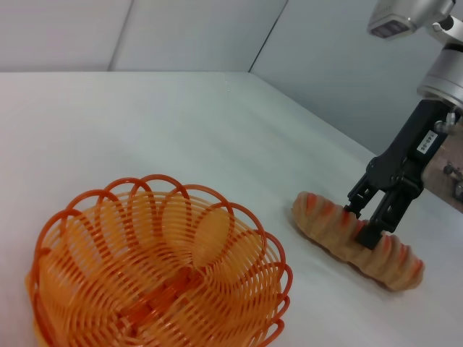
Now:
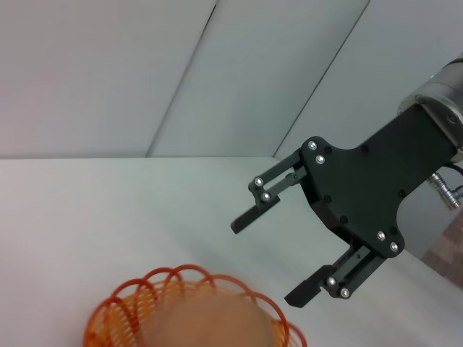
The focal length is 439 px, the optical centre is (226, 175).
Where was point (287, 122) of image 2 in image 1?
[263, 32]
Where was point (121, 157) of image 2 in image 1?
[81, 71]
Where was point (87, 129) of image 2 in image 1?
[37, 36]
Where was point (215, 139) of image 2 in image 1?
[185, 51]
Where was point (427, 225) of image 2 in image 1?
hidden
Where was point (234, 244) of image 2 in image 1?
[209, 159]
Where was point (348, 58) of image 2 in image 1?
out of view
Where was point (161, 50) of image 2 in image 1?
out of view
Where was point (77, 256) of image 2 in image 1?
[33, 173]
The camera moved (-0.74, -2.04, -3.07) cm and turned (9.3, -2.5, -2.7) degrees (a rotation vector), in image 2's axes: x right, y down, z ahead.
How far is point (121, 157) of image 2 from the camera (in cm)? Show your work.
Match in image 1: (81, 71)
Lens distortion: small
Without the rotation = (81, 71) rotated by (-9.3, 2.5, 2.7) degrees = (109, 139)
Parallax in y = 139 - 157 = -18 px
Pixels from centre = 139 - 175 = -36 px
Depth = (focal length * move down - pixels from centre * move ahead) / parallax = (439 * (-2.04) - (-36) * (-3.07)) / (-18) = (-895.56 - 110.52) / (-18) = -1006.08 / (-18) = 55.9 cm
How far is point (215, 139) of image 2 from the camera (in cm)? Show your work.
Match in image 1: (185, 51)
Lens distortion: small
Without the rotation = (185, 51) rotated by (-9.3, 2.5, 2.7) degrees = (209, 124)
Parallax in y = 124 - 139 = -15 px
Pixels from centre = 124 - 175 = -51 px
Depth = (focal length * move down - pixels from centre * move ahead) / parallax = (439 * (-2.04) - (-51) * (-3.07)) / (-15) = (-895.56 - 156.57) / (-15) = -1052.13 / (-15) = 70.1 cm
